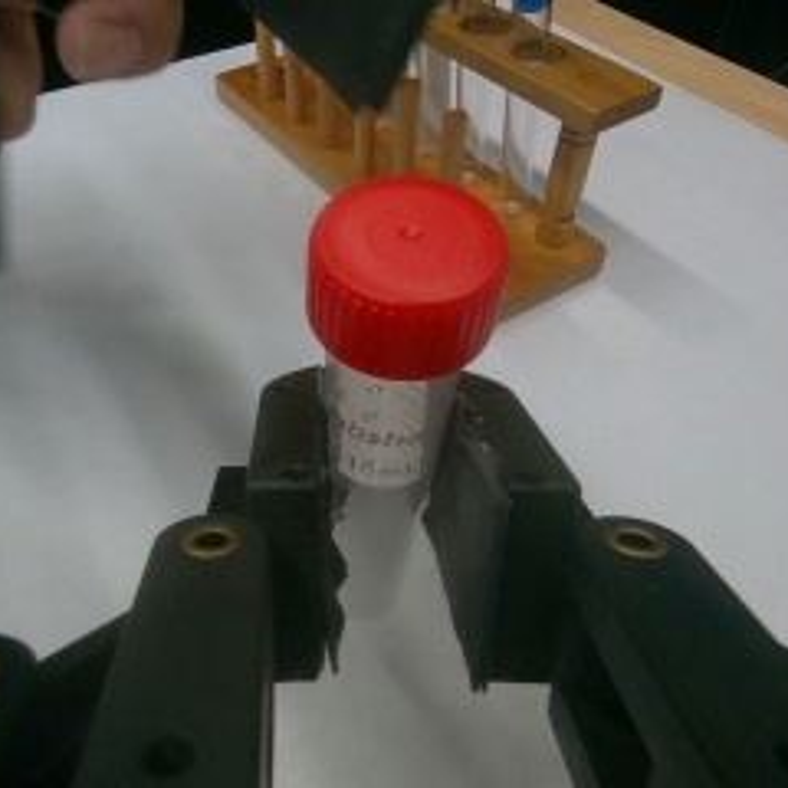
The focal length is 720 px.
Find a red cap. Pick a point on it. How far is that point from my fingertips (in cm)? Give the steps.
Where the fingertips would meet: at (366, 447), depth ~ 11.2 cm
Red cap: at (412, 247), depth ~ 6.4 cm
Ahead = object depth - fingertip depth = 6.4 - 11.2 = -4.8 cm
Right of the fingertips ~ 0.0 cm
Down from the fingertips ~ -2.2 cm
Straight-line distance = sqrt(ahead**2 + right**2 + down**2) = sqrt((-4.8)**2 + 0.0**2 + (-2.2)**2) = 5.3 cm
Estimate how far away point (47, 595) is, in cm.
22.0
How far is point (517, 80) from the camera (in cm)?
26.5
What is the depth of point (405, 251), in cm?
6.4
